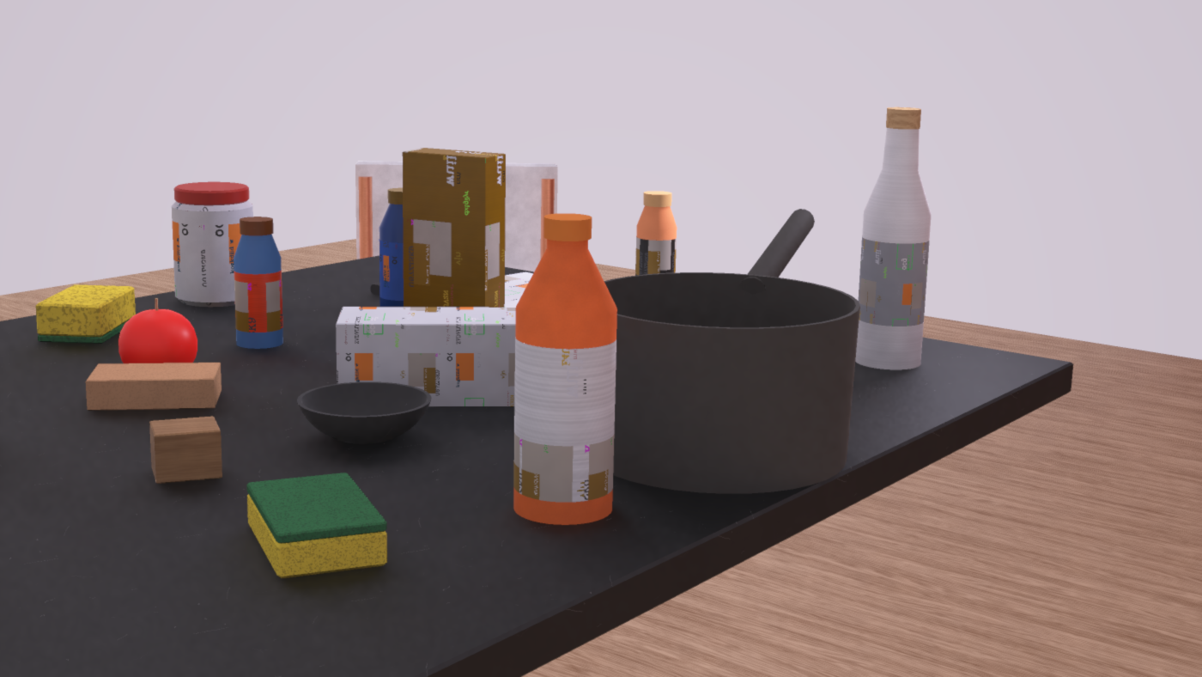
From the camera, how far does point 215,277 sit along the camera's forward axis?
157.7 centimetres

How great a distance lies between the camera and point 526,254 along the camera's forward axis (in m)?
3.273

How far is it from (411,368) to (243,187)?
458mm

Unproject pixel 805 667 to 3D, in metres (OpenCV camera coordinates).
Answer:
(0.379, 0.607, 2.857)

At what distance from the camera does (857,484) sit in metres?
1.116

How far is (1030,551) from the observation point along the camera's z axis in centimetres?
347.3

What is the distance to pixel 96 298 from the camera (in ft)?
4.738

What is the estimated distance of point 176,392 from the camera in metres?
1.212

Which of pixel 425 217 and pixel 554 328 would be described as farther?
pixel 425 217

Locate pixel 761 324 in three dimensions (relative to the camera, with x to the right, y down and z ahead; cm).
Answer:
(12.5, -1.1, 120.6)

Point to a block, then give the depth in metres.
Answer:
(185,449), 1.039 metres

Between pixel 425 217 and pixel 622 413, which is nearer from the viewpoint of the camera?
pixel 622 413

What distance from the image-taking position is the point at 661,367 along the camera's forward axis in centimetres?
103.3

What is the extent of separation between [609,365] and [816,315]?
0.259m

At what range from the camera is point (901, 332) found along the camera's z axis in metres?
1.385

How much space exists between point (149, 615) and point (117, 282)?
5.675 meters

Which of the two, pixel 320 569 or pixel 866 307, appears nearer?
pixel 320 569

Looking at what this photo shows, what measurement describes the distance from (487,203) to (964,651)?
1.848 m
